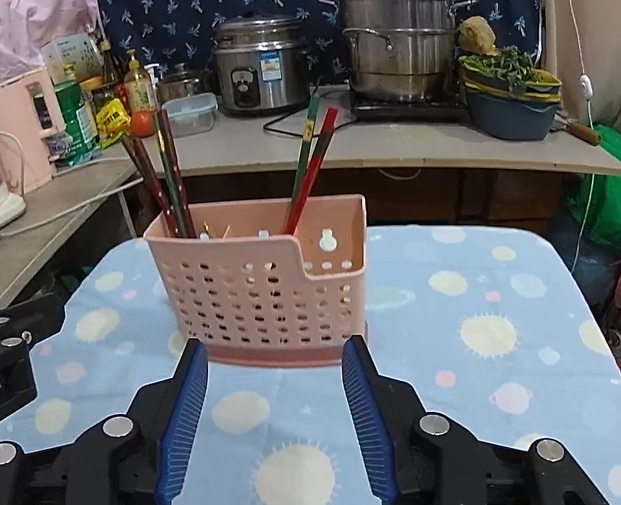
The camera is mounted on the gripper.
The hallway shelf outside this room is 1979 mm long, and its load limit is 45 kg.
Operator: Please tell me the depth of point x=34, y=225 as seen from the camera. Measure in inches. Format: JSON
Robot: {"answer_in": 21.3}
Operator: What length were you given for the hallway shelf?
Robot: 1979 mm
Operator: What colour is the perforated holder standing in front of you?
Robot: Pink
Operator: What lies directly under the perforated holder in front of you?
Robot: Tablecloth
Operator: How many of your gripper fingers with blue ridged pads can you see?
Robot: You can see two fingers with blue ridged pads.
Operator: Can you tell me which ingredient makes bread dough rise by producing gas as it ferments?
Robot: Yeast
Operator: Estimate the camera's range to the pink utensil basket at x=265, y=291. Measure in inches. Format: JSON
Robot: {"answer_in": 13.0}
